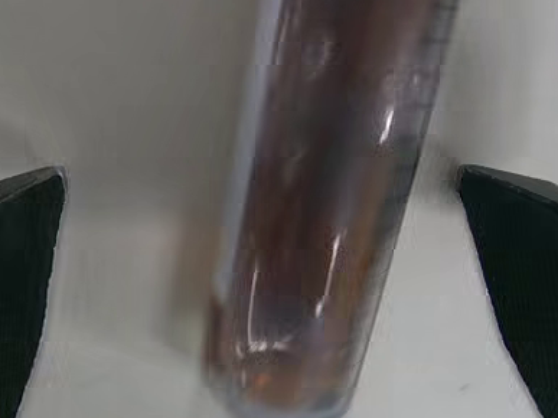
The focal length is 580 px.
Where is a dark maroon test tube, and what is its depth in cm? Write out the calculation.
Position in the image: (353, 120)
Edges: (245, 98), (429, 125)
Size in pixels = √((429 − 245)² + (125 − 98)²) = 186 px
Actual size ≈ 2.8 cm
Depth = focal length × actual size ÷ size in pixels = 580 × 2.8 ÷ 186 = 8.7 cm
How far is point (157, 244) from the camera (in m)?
0.11
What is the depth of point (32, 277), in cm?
8.4
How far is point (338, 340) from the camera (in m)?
0.09
